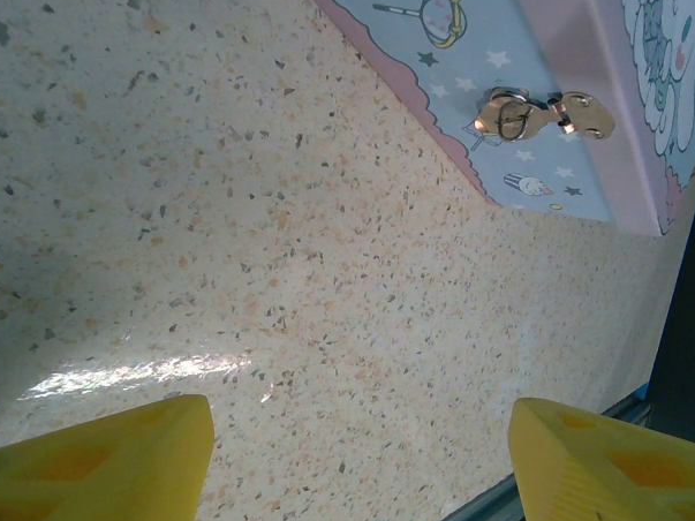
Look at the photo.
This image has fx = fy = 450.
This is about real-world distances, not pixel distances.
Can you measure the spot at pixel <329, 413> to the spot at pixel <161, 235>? approx. 9.6 cm
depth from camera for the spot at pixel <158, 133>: approx. 10.8 cm
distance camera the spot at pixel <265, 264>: approx. 13.8 cm
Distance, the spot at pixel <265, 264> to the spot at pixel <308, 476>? approx. 9.0 cm
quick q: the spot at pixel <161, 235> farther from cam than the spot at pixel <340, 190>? no
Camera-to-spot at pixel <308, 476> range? approx. 17.3 cm
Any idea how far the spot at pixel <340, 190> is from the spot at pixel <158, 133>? approx. 6.2 cm
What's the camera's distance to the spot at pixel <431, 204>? approx. 18.8 cm
